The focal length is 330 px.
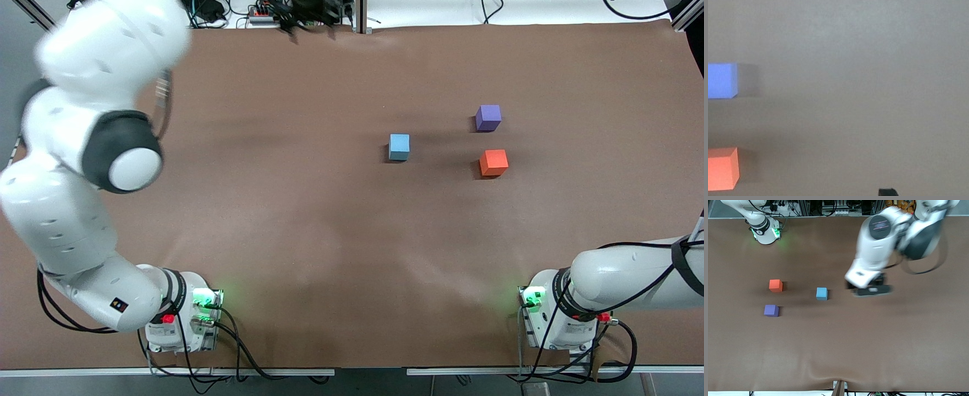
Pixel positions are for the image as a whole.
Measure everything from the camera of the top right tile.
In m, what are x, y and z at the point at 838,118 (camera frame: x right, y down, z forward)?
(-0.003, 0.038, 0.651)

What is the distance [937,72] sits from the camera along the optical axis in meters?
0.66

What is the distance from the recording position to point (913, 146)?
2.215 feet

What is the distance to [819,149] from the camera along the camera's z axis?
25.86 inches

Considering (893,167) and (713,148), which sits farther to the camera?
(893,167)

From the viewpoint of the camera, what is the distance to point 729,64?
1.813 ft

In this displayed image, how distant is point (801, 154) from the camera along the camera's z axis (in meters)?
0.66

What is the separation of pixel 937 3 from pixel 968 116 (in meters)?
0.23

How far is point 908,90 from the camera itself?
65.8 cm

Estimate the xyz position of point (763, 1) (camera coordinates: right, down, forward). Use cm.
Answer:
(-14.1, -18.2, 60.3)

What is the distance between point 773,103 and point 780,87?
0.115 feet

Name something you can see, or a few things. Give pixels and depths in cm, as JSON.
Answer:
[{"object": "purple block", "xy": [717, 81], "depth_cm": 55.3}, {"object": "orange block", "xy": [717, 168], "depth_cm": 57.9}]

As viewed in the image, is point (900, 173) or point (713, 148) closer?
point (713, 148)

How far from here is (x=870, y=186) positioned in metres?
0.68

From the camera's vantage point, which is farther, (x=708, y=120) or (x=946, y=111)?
(x=946, y=111)

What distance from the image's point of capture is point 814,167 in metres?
0.66

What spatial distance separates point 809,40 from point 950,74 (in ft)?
0.91

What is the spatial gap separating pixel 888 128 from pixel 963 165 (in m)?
0.17
